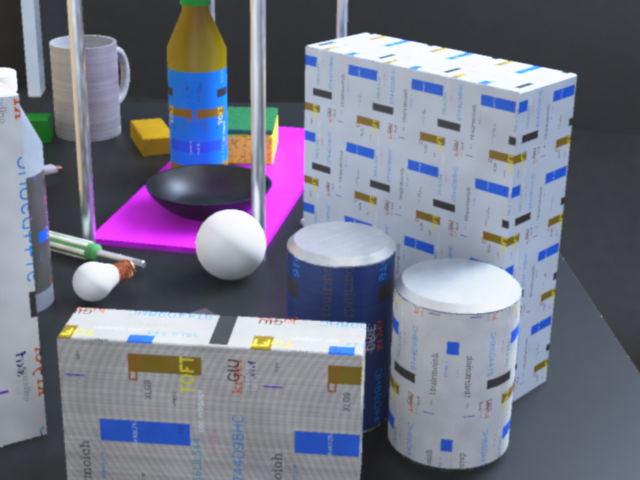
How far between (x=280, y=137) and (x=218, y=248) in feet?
1.337

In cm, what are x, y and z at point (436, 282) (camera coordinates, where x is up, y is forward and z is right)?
(-2.5, 66.9, 6.8)

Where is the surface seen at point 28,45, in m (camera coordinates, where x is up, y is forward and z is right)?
(0.678, 4.012, -1.017)

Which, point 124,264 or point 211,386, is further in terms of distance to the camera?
point 124,264

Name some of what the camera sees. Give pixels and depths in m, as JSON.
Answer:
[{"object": "bowl", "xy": [203, 189], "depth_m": 1.102}, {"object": "box", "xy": [210, 397], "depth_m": 0.635}]

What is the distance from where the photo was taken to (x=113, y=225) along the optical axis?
40.65 inches

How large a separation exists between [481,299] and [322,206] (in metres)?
0.186

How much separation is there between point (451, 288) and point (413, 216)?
96 mm

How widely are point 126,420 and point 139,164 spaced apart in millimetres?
601

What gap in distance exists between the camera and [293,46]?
391.9cm

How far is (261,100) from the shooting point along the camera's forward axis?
3.024 feet

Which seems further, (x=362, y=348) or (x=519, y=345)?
(x=519, y=345)

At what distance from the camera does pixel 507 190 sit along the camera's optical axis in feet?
2.262

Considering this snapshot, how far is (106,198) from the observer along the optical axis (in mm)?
1114

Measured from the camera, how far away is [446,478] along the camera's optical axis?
2.220 feet

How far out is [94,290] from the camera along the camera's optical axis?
880mm

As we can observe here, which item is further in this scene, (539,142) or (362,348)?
(539,142)

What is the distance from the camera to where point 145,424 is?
2.118 ft
